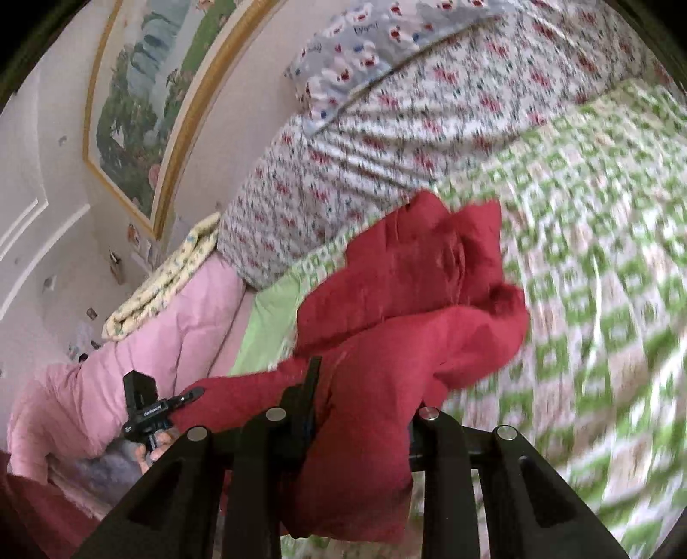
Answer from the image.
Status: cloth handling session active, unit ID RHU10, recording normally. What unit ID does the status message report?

The unit ID is RHU10.

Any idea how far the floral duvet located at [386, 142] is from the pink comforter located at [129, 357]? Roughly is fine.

The distance is about 0.94 m.

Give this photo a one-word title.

Bedroom

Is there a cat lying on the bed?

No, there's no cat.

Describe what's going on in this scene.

A gripper with black jaws is at a piece of red cloth on a bed with patterned bedding. Another black device, apparently held by a hand, is at the cloth from the left side. A large framed picture hangs on the wall behind the bed.

